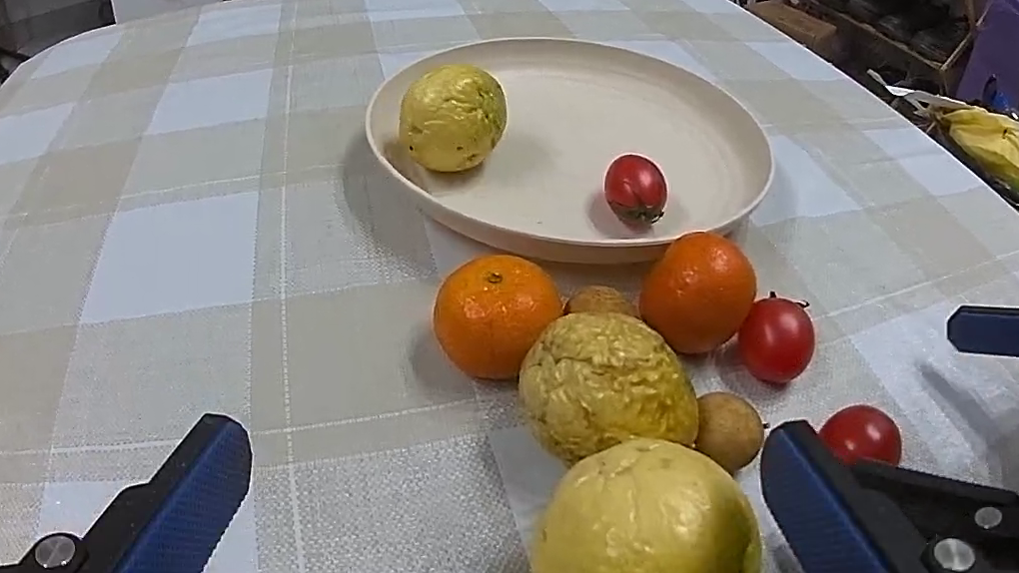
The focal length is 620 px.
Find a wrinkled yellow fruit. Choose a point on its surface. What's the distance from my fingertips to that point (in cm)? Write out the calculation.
Where the fingertips would meet: at (504, 403), depth ~ 13.1 cm
Wrinkled yellow fruit: at (606, 386), depth ~ 18.5 cm
Ahead = object depth - fingertip depth = 18.5 - 13.1 = 5.4 cm
Right of the fingertips ~ 3.2 cm
Down from the fingertips ~ 1.0 cm
Straight-line distance = sqrt(ahead**2 + right**2 + down**2) = sqrt(5.4**2 + 3.2**2 + 1.0**2) = 6.4 cm
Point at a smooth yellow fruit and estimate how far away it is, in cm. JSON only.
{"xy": [646, 556], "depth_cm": 12.8}
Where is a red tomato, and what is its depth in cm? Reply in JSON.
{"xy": [861, 436], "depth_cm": 18.5}
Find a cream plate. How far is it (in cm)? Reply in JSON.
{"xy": [721, 97], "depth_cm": 39.2}
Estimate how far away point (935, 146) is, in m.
0.440
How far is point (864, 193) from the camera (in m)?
0.360
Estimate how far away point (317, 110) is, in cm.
41.7
